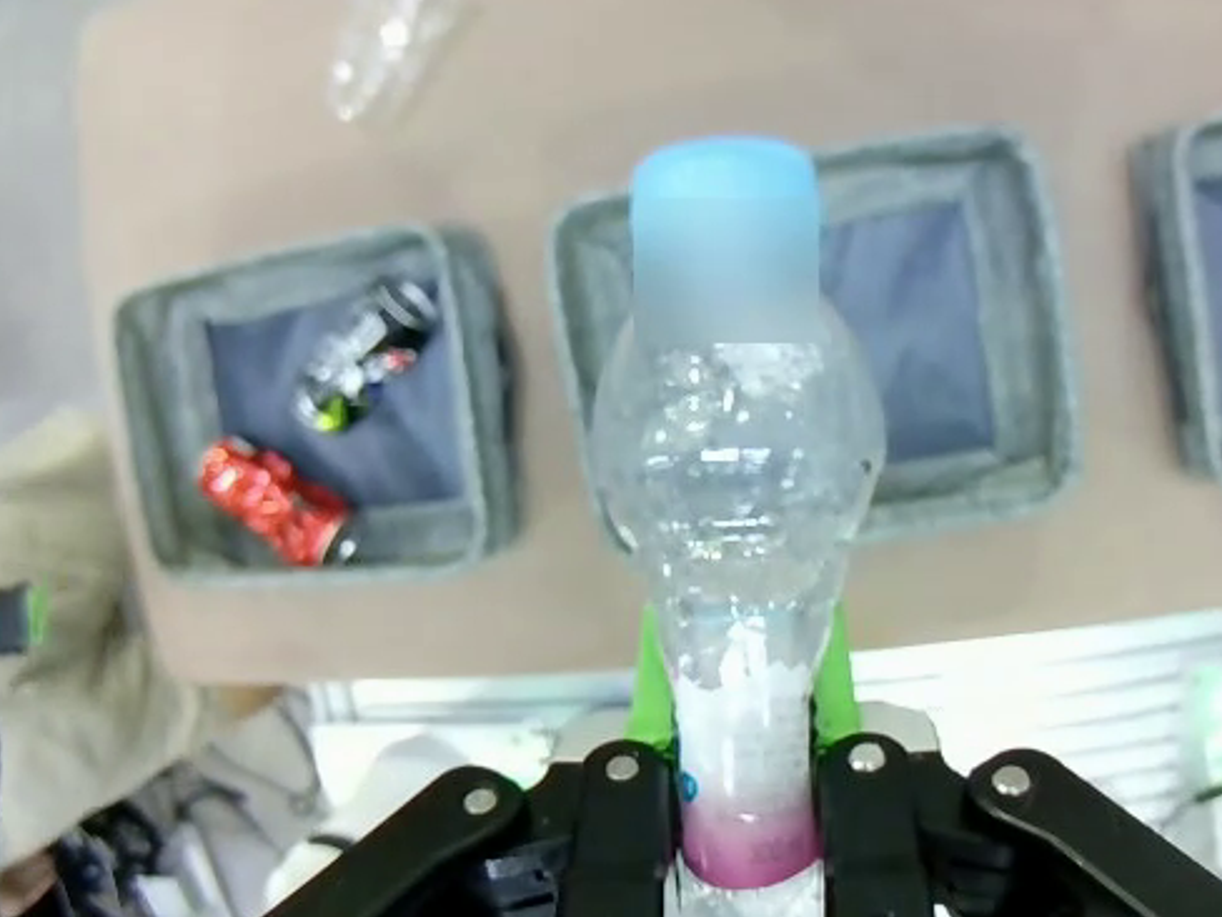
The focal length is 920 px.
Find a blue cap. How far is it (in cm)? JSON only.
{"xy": [722, 206], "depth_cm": 12.0}
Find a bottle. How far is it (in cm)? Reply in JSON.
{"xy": [739, 442], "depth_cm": 11.4}
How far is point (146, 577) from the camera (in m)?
0.70
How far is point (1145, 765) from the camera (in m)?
0.72
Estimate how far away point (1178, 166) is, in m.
0.45
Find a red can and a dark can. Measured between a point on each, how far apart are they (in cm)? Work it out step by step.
Red can: at (249, 482), depth ≈ 61.0 cm
Dark can: at (394, 319), depth ≈ 57.8 cm
Gap across the image ≈ 16.8 cm
Depth gap = 61.0 - 57.8 = 3.2 cm
Total distance = √(gap across the image² + depth gap²) = √(16.8² + 3.2²) = 17.1 cm
